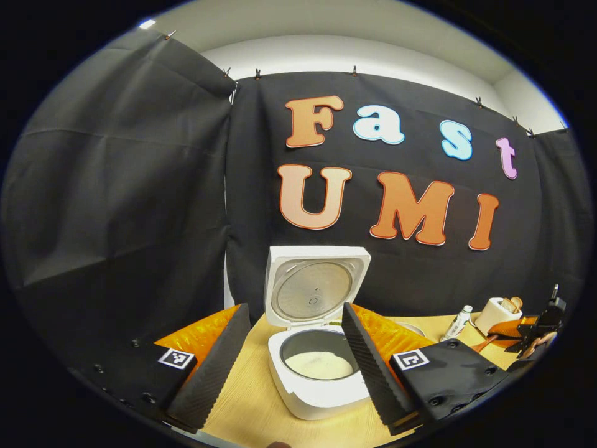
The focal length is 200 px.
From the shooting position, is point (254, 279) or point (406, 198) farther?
point (254, 279)

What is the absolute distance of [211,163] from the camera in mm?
809

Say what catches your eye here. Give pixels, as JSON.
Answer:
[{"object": "white rice cooker", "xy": [315, 385]}]

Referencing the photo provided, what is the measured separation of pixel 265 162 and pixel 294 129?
227 millimetres

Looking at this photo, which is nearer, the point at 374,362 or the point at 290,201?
the point at 374,362

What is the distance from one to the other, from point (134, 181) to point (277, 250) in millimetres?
523

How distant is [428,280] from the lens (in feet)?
2.383

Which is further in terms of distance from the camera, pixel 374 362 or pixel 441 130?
pixel 441 130

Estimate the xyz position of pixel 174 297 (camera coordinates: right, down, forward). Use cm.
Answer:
(-47.7, 32.1, 60.7)

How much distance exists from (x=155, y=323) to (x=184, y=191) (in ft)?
1.913

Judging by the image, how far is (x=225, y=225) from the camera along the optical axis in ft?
3.075

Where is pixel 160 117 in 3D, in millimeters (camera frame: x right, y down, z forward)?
(-495, -436, 487)

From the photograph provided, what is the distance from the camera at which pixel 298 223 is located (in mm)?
863

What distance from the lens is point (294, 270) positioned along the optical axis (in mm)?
342

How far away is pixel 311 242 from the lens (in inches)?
33.75

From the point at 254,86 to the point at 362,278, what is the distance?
3.836 ft

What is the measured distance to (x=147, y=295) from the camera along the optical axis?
48.7cm

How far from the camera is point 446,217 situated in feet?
2.256
